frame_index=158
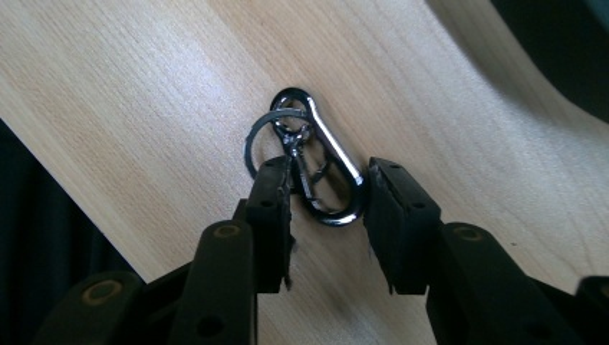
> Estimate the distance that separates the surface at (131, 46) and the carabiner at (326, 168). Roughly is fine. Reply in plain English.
Around 3 in.
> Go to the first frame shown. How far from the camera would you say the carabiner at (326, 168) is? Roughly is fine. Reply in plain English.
4 in from the camera.
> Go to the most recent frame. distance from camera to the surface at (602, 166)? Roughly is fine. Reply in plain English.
The camera is 4 in from the surface at (602, 166).
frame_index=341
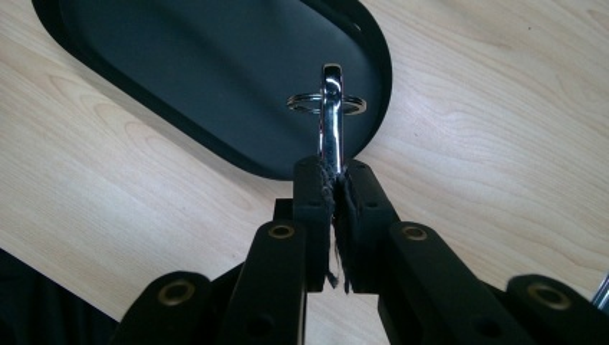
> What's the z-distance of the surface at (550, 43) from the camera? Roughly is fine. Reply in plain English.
Its depth is about 10 in.
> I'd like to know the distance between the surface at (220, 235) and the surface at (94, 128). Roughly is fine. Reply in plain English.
approx 5 in
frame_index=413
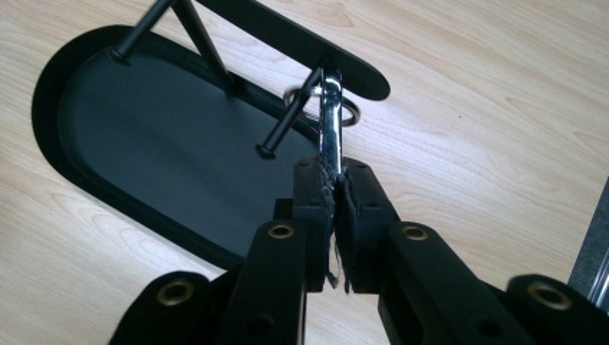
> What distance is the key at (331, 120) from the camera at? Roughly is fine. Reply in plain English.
Its depth is about 4 in.
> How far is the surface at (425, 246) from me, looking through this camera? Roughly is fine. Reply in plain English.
Close to 3 in.
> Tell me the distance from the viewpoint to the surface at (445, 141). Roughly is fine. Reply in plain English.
12 in.
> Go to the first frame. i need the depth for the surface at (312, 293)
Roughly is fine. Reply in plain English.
Depth: 5 in.
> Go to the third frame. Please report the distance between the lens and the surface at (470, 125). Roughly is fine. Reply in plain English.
12 in from the camera.
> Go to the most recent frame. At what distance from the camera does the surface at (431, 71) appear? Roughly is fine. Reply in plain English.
The camera is 12 in from the surface at (431, 71).
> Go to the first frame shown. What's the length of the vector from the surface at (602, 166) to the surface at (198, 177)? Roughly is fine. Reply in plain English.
6 in or so.
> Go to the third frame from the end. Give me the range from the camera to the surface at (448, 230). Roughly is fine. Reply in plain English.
Looks like 3 in.
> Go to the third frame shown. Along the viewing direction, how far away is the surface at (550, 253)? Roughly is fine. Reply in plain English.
It's roughly 12 in from the lens.
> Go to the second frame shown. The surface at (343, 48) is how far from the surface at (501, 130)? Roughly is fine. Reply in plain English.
About 6 in apart.
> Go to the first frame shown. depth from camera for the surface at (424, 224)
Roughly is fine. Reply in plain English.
Maybe 3 in.
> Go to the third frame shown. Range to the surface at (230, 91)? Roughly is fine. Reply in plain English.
Its depth is about 12 in.
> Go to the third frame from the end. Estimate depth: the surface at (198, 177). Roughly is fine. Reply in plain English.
Its depth is about 5 in.
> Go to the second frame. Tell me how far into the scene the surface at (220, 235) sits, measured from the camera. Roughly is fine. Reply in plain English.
Approximately 10 in.
